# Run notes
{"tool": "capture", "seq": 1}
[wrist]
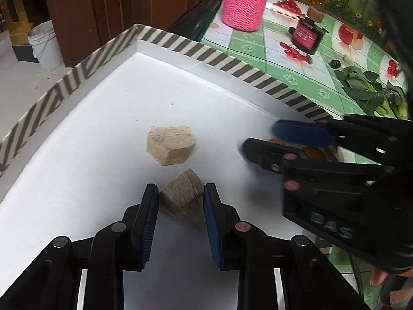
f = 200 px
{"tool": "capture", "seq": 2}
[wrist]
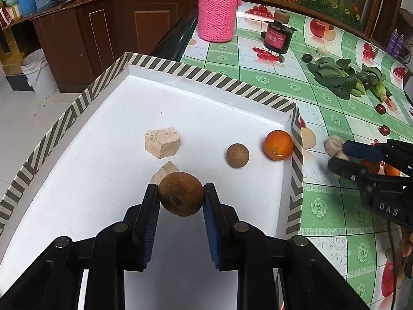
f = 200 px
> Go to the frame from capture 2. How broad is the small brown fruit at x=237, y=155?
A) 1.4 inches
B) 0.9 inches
B) 0.9 inches
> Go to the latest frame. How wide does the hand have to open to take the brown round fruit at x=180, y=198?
1.0 inches
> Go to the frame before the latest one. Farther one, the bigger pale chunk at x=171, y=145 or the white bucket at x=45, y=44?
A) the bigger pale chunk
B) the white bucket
B) the white bucket
